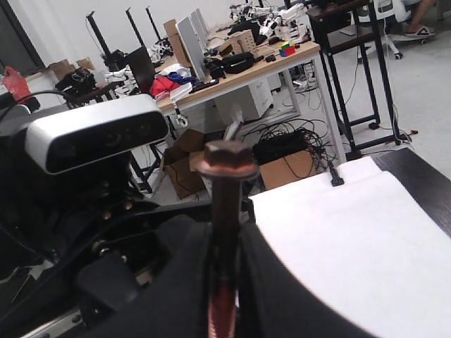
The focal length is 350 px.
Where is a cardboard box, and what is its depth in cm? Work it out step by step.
Position in the image: (294, 167)
Edges: (263, 177), (312, 161)
Size in the image = √((312 − 263)² + (177 − 161)²) = 52 px
Physical size ≈ 29.2 cm
Depth = focal length × physical size ÷ size in the image = 350 × 29.2 ÷ 52 = 196.5 cm
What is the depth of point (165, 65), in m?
2.912
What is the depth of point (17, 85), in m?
3.099
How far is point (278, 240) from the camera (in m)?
0.564
